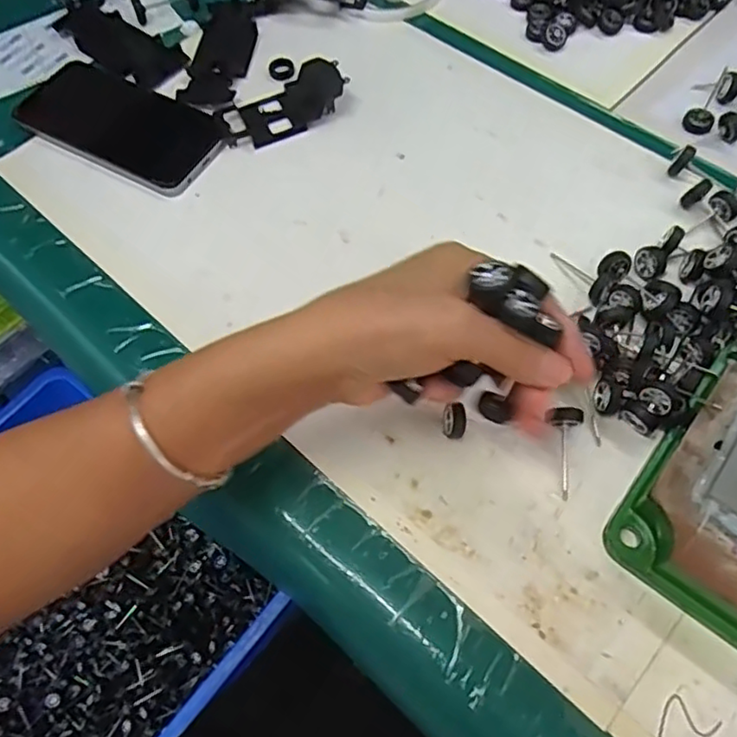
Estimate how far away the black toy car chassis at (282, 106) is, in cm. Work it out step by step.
Edge pixels: (227, 144), (346, 77)
Physical size parallel to the image plane ≈ 10.0 cm
Size in the image = √((346 − 227)² + (144 − 77)²) = 137 px
Focal length ≈ 630 px
Distance from the camera = focal length × physical size / size in the image = 630 × 10.0 / 137 = 46.0 cm
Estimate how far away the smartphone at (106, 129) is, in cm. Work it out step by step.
Edge pixels: (39, 85), (207, 164)
Physical size parallel to the image plane ≈ 14.0 cm
Size in the image = √((207 − 39)² + (164 − 85)²) = 186 px
Distance from the camera = focal length × physical size / size in the image = 630 × 14.0 / 186 = 47.4 cm
